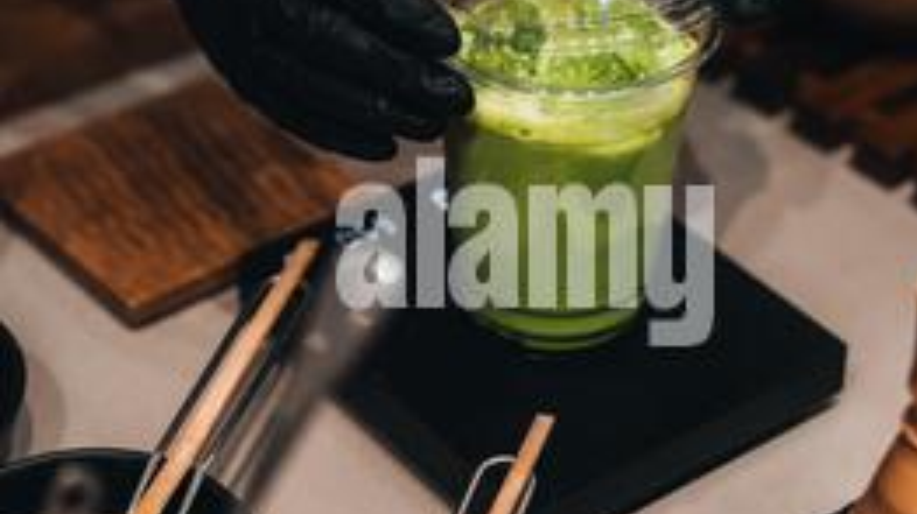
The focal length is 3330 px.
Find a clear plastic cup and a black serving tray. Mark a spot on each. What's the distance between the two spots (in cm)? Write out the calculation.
Clear plastic cup: pixel (568, 117), depth ≈ 100.0 cm
Black serving tray: pixel (596, 403), depth ≈ 104.0 cm
Gap across the image ≈ 8.8 cm
Depth gap = 104.0 − 100.0 = 4.0 cm
Distance = √(gap across the image² + depth gap²) = √(8.8² + 4.0²) = 9.7 cm
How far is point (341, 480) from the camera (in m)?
1.037
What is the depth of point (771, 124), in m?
1.221
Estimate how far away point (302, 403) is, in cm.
106.2
